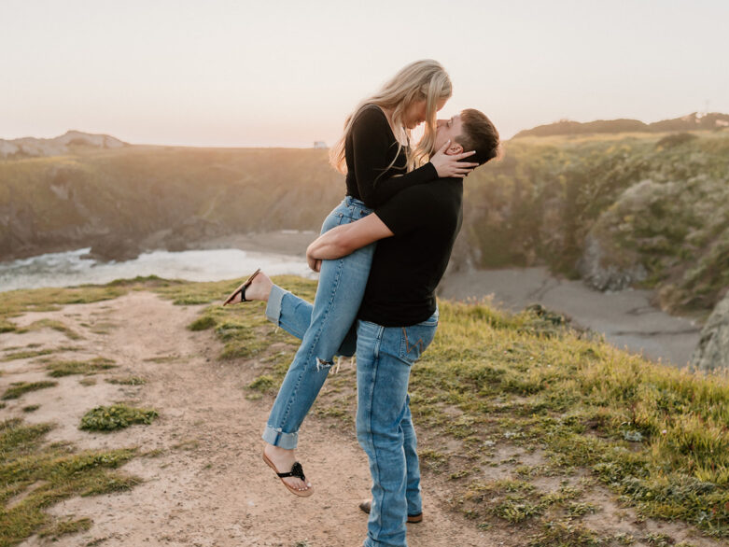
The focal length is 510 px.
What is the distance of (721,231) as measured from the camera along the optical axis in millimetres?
40932

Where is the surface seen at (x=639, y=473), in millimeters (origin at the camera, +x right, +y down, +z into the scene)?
(2370, 1719, 4402)

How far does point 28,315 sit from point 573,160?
61.4 meters

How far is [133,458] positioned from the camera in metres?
5.63

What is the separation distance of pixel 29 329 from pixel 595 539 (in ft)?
37.1

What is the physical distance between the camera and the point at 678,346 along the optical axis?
95.4 ft

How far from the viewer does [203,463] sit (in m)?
5.55

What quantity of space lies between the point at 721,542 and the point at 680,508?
1.20 ft

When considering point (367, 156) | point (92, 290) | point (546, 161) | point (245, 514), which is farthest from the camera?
point (546, 161)

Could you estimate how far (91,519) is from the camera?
14.7 ft

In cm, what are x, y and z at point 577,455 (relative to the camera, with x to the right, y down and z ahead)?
(201, 171, 483)

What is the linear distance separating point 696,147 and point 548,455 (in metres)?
60.9

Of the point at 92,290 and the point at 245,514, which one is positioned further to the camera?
the point at 92,290

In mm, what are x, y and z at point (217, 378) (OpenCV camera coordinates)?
(-2379, 1693, 8470)

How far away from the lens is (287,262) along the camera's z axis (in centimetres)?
5943

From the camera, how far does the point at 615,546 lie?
3.64m

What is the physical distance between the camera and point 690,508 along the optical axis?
3857 millimetres

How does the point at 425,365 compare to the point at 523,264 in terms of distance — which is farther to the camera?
the point at 523,264

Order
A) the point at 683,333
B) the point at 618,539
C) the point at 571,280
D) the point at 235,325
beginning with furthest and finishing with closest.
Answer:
the point at 571,280
the point at 683,333
the point at 235,325
the point at 618,539

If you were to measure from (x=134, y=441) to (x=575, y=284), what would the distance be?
45520 mm

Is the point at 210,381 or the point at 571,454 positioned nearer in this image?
the point at 571,454

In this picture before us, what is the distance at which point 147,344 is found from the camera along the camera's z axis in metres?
10.7

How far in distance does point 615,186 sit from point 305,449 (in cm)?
5615
